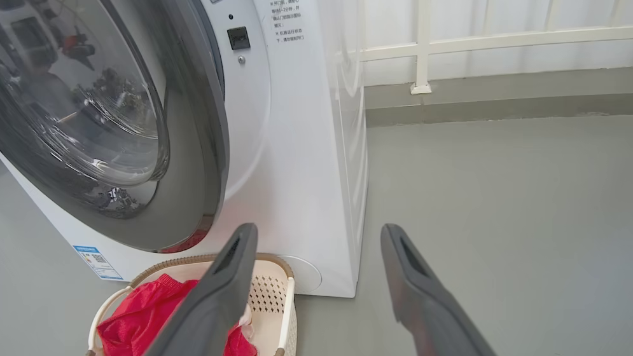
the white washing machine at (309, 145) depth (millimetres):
411
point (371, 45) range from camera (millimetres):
1280
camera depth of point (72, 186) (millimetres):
476
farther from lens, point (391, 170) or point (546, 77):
point (546, 77)
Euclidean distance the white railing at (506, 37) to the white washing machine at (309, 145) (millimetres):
1115
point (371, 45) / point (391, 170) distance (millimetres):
575
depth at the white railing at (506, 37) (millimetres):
1163
